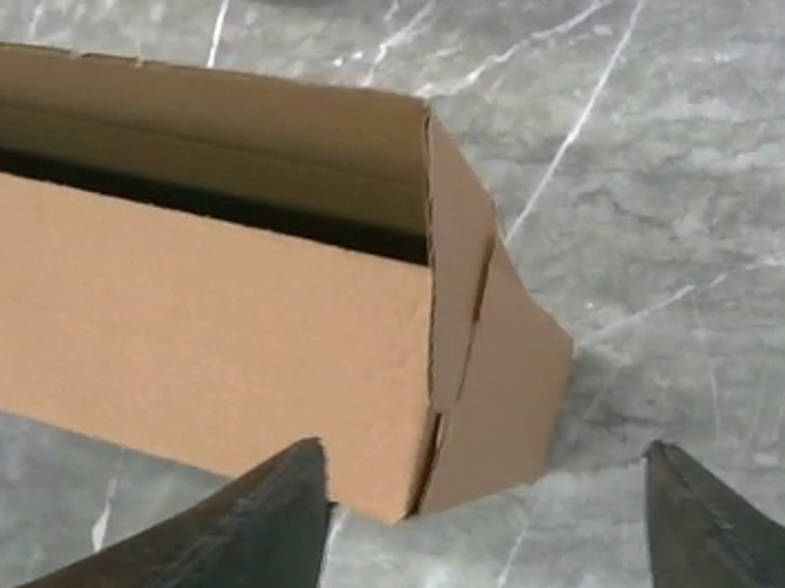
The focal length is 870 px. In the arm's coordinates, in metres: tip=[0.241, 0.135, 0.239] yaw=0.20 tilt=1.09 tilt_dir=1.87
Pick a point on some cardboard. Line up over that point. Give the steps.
Cardboard: at (204, 270)
Going straight down, the gripper lands at: (600, 508)
Offset right in the picture ≈ -0.079 m
Offset up in the picture ≈ 0.051 m
Picture right, in the arm's axes = (cos(yaw), sin(yaw)) = (cos(0.20), sin(0.20)) = (0.980, 0.199)
Picture up, in the arm's axes = (-sin(yaw), cos(yaw)) = (-0.199, 0.980)
Move = offset right × picture right + offset up × picture up = -0.079 × (0.980, 0.199) + 0.051 × (-0.199, 0.980) = (-0.088, 0.034) m
Goal = tip + move = (0.241, 0.135) + (-0.088, 0.034) = (0.153, 0.169) m
Distance to move = √((-0.088)² + 0.034²) = 0.094 m
Lined up before moving (within 0.02 m)? 0.094 ≥ 0.02, so no
